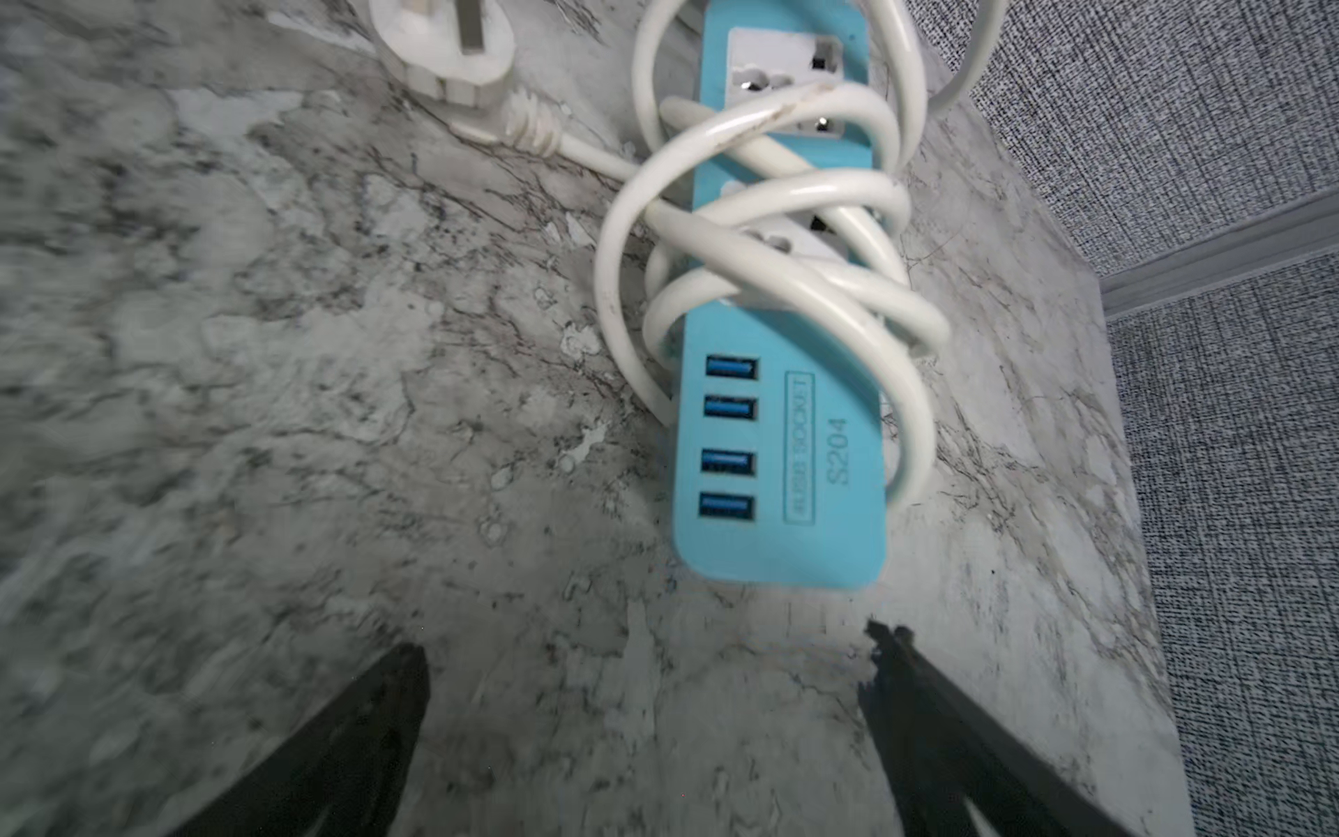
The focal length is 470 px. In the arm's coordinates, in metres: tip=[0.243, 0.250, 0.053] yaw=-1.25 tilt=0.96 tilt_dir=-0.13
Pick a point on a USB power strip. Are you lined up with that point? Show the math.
USB power strip: pixel (782, 465)
Going straight down, the gripper lands at: (588, 654)
Offset right in the picture: about 0.020 m
Offset up in the picture: about 0.041 m
Picture right, in the arm's axes = (cos(yaw), sin(yaw)) = (cos(-1.25), sin(-1.25)) = (0.315, -0.949)
Picture up, in the arm's axes = (-sin(yaw), cos(yaw)) = (0.949, 0.315)
Move = offset right * picture right + offset up * picture up = 0.020 * (0.315, -0.949) + 0.041 * (0.949, 0.315) = (0.045, -0.006) m
Target = tip + move = (0.243, 0.250) + (0.045, -0.006) = (0.288, 0.244) m
Length of the move = sqrt(0.045^2 + (-0.006)^2) = 0.045 m
Lined up (within 0.02 m)? 0.045 >= 0.02, so no
